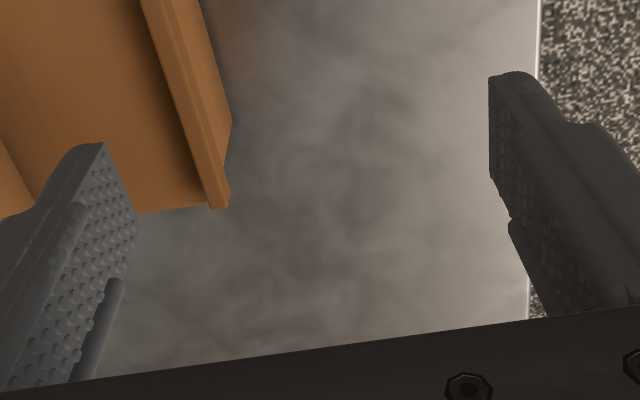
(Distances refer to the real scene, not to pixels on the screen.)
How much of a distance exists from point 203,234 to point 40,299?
0.360m

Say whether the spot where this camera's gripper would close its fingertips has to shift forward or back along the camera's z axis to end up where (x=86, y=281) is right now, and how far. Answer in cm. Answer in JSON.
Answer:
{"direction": "back", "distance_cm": 2.5}

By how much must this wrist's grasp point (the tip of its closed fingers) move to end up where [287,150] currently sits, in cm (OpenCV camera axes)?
(-1.9, -2.4, 27.0)

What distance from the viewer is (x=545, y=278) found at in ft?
0.379

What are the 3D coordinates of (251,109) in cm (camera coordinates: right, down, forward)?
(-4.7, -6.2, 40.4)

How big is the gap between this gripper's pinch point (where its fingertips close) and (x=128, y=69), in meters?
0.162

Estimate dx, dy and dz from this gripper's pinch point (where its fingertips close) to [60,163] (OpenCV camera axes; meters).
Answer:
(-0.057, 0.002, -0.012)

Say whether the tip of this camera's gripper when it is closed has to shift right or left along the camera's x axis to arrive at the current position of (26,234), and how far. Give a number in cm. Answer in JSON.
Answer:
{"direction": "left", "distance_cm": 5.3}

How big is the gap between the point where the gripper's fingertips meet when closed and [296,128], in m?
0.263

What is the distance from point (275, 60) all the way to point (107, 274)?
0.270 metres

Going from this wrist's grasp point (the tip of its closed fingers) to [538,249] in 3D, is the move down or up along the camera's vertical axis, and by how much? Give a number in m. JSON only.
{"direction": "down", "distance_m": 0.021}

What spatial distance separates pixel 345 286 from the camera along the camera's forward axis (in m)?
0.498

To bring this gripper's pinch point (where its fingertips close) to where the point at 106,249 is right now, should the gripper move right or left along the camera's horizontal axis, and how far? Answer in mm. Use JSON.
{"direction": "left", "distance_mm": 46}

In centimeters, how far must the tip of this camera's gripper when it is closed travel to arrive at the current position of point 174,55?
13.8

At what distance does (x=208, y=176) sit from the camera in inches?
11.87

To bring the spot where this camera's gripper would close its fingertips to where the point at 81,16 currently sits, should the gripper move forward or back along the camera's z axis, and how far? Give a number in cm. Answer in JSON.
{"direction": "forward", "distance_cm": 11.3}

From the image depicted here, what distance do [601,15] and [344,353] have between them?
133.5 cm

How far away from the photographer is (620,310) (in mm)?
65

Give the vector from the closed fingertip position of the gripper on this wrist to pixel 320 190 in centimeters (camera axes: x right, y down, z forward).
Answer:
(0.5, 0.4, 29.0)

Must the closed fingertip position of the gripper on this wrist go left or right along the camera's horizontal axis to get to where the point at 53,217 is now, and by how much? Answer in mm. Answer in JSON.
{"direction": "left", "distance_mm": 50}
